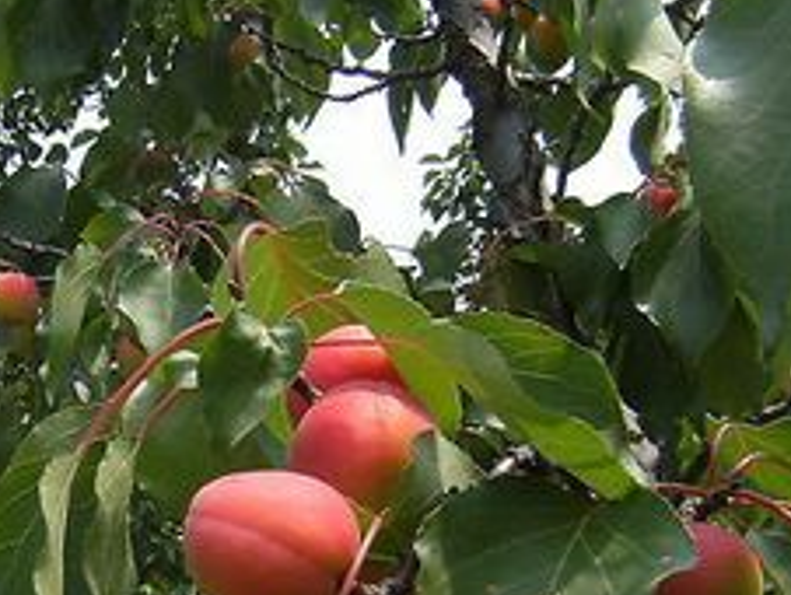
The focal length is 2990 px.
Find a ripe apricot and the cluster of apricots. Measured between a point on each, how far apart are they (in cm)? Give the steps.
Ripe apricot: at (271, 547), depth ~ 69.0 cm
Cluster of apricots: at (309, 547), depth ~ 69.1 cm
Offset across the image ~ 0.9 cm
Depth offset = 69.1 - 69.0 = 0.1 cm
Straight-line distance = sqrt(offset across the image**2 + depth offset**2) = sqrt(0.9**2 + 0.1**2) = 0.9 cm
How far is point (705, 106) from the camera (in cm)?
59.2
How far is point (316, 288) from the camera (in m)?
0.778
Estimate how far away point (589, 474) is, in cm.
66.2
